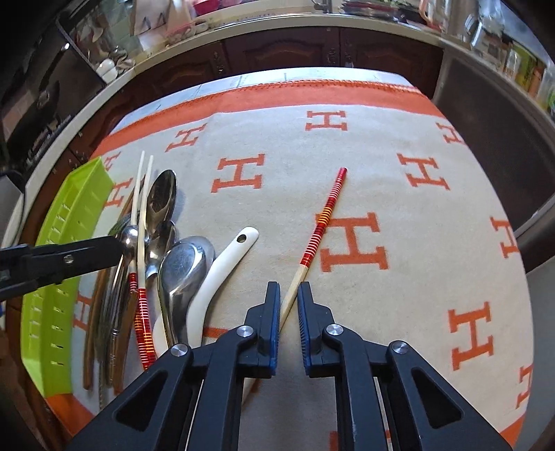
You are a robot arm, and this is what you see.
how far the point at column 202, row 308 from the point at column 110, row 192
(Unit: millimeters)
Roughly 234mm in a straight line.
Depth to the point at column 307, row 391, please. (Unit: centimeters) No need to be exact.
Close to 10cm.
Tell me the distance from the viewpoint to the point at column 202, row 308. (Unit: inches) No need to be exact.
The point at column 202, row 308 sits about 5in away.
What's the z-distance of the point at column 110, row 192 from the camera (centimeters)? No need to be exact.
I'd estimate 21cm.
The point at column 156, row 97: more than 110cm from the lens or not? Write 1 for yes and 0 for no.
0
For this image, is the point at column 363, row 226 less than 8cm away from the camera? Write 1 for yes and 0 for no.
0
